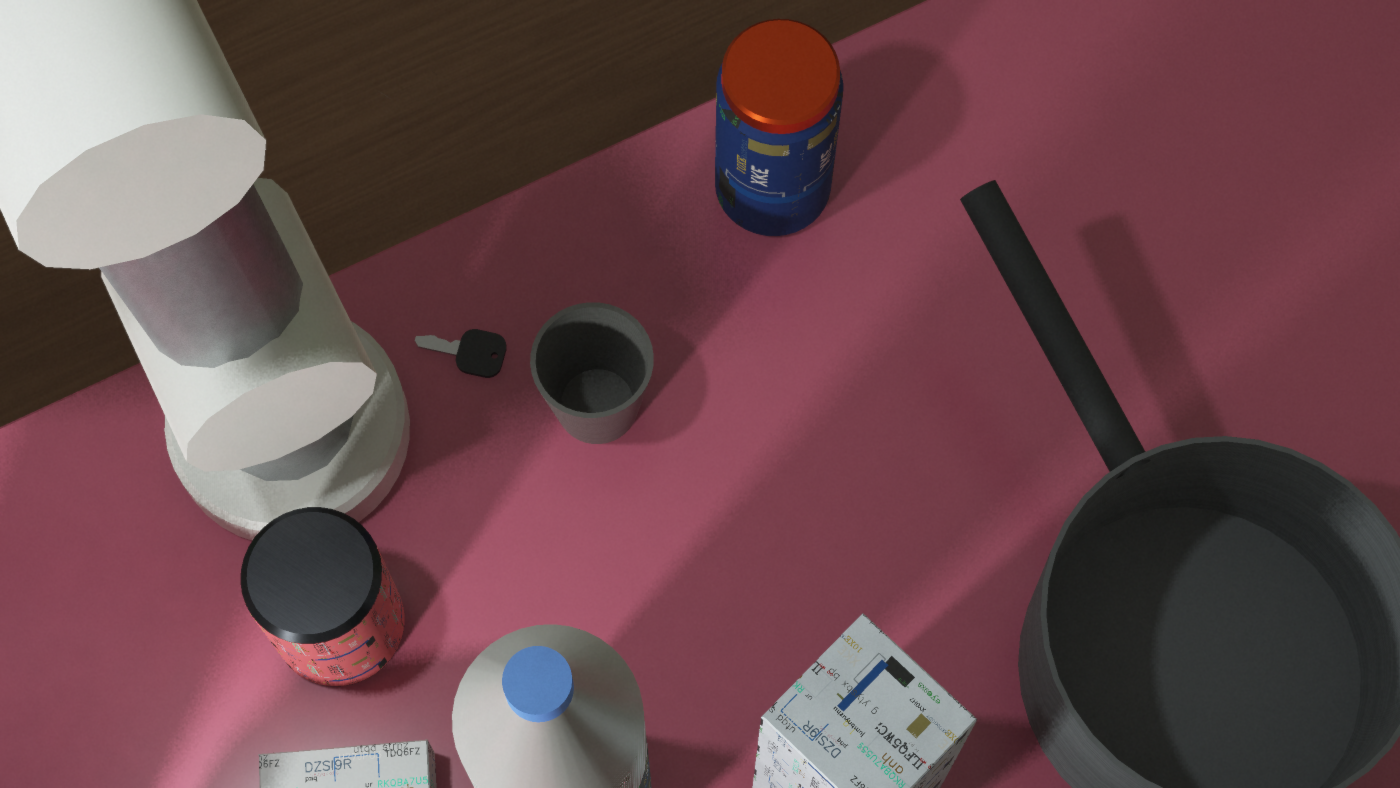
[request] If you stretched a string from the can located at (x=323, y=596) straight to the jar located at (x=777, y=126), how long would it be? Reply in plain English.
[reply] 1.1ft or so.
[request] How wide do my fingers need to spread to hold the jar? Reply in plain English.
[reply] 0.2ft or so.
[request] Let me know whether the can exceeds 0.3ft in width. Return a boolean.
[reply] False
